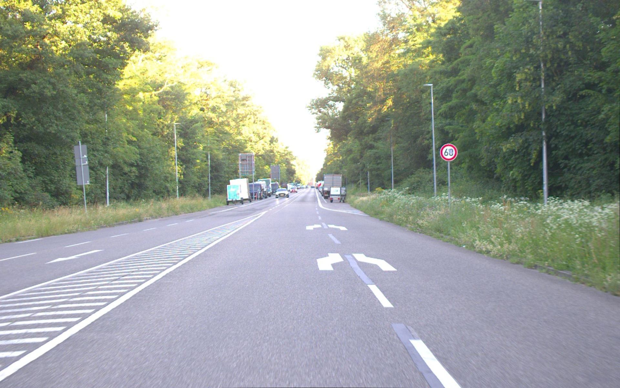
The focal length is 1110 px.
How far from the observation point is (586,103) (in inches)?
1778

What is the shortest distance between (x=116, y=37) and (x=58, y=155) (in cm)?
744

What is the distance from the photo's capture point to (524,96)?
41.3 metres

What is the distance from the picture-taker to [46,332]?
39.4 feet

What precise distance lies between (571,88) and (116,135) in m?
41.0

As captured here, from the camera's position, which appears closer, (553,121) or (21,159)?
(553,121)

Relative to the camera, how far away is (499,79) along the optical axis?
5018 centimetres

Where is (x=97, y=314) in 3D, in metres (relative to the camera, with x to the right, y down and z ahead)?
(-2.62, 1.53, 13.76)

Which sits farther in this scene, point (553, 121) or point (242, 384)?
point (553, 121)

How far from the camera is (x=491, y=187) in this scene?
200 ft

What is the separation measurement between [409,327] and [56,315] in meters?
4.41

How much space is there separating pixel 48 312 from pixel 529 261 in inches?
437

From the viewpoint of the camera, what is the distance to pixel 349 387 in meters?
8.79

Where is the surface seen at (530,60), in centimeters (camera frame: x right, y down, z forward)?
(896, -516, 4454)

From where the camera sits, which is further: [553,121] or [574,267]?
[553,121]

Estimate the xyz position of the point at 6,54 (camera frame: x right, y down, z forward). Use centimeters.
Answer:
(-1857, -831, 6825)

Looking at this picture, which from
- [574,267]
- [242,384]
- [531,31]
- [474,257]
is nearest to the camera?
[242,384]

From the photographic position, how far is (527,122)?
43.1 metres

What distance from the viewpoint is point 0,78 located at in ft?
199

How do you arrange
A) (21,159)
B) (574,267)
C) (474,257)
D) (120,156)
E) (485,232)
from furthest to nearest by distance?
(120,156) > (21,159) > (485,232) > (474,257) > (574,267)

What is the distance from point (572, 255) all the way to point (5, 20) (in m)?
45.6

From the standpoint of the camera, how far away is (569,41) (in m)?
42.0

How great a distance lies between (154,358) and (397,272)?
11079 mm
